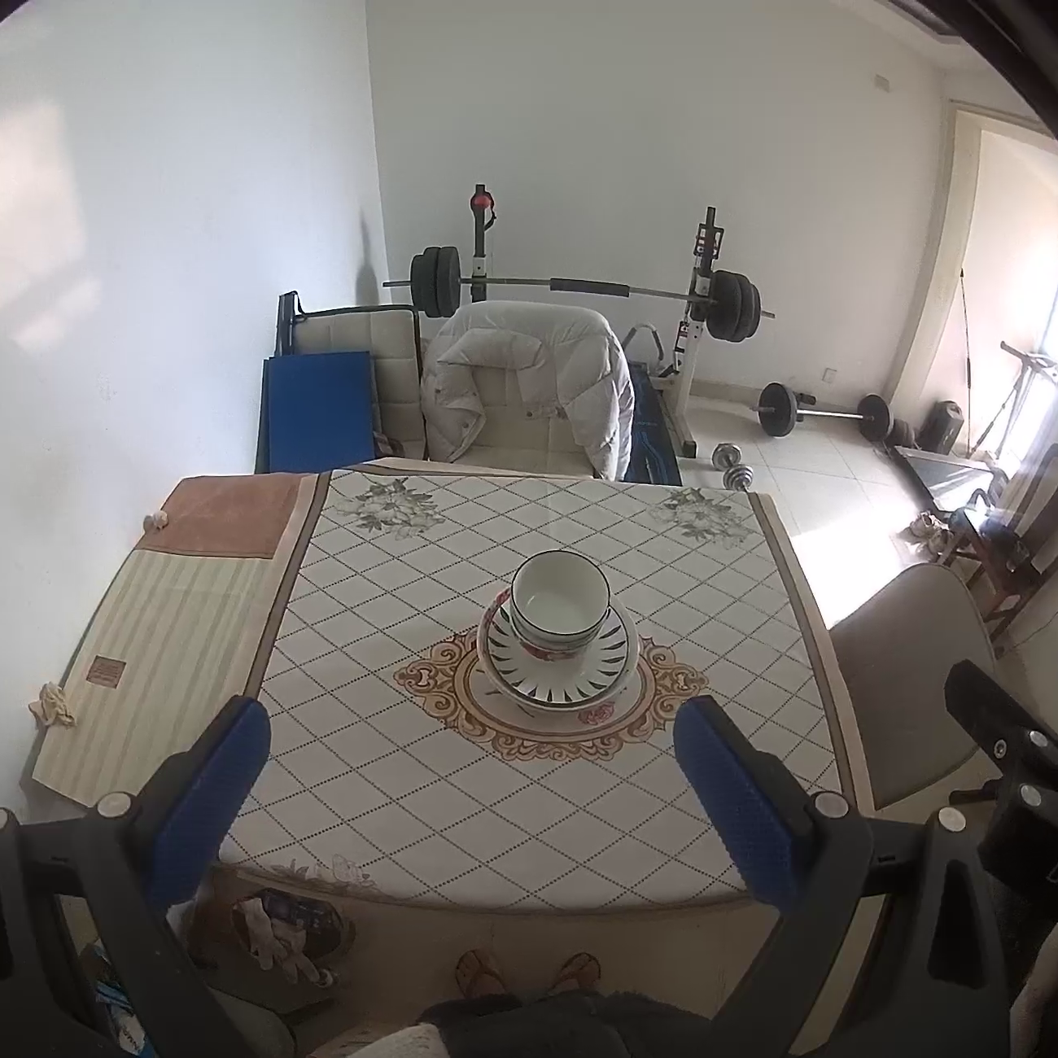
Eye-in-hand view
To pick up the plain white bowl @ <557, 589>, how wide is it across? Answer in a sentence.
The plain white bowl @ <557, 589> is approximately 11.1 centimeters in width.

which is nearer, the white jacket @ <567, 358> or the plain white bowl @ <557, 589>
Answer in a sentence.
For the white jacket @ <567, 358> versus the plain white bowl @ <557, 589>, closer to the camera is the plain white bowl.

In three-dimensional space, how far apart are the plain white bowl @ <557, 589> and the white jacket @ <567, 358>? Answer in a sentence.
The real-world distance between the plain white bowl @ <557, 589> and the white jacket @ <567, 358> is approximately 84.6 centimeters.

